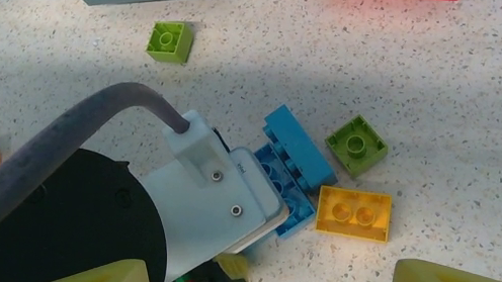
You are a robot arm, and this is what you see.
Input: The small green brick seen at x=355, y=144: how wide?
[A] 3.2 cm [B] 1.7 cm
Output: [A] 3.2 cm
